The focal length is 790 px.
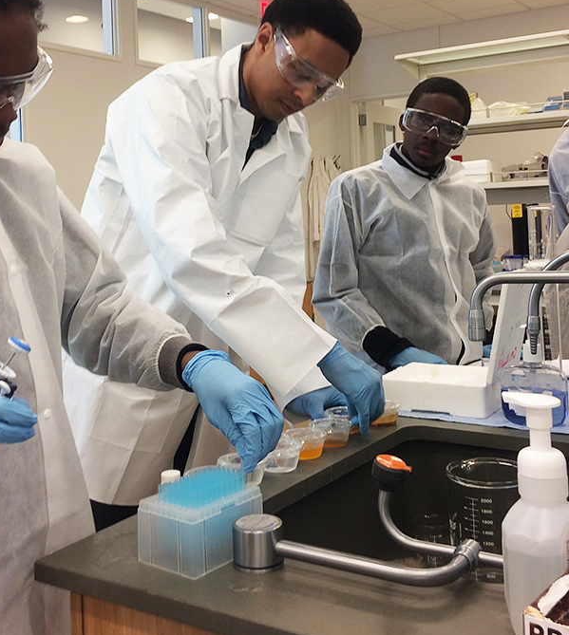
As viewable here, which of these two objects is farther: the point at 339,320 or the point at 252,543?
the point at 339,320

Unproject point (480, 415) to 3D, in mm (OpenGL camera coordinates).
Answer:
(379, -189, -1552)

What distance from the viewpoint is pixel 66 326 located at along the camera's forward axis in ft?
4.24

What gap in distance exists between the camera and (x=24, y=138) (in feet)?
14.4

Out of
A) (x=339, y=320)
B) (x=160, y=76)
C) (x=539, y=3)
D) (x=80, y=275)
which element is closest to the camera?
(x=80, y=275)

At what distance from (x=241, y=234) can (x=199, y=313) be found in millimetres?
378

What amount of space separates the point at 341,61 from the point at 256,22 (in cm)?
496

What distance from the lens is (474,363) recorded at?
2249 millimetres

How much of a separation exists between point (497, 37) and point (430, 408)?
5508mm

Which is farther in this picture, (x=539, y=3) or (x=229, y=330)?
(x=539, y=3)

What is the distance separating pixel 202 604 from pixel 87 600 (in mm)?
168

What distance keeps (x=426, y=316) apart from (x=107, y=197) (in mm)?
1079

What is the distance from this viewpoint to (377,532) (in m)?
1.33

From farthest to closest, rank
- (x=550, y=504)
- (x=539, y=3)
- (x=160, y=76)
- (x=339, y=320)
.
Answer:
(x=539, y=3), (x=339, y=320), (x=160, y=76), (x=550, y=504)

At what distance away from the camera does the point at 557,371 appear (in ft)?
4.76

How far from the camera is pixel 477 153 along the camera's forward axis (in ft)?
22.6

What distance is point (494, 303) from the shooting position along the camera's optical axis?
13.0 feet

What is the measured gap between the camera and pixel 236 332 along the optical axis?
1427 mm

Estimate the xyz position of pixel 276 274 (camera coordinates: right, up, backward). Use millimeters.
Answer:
(-18, 102, -1866)

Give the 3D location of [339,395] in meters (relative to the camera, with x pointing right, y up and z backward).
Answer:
(0.10, -0.14, -1.48)

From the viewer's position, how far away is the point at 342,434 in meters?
1.34

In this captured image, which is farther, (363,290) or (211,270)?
(363,290)

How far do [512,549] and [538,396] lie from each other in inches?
5.4
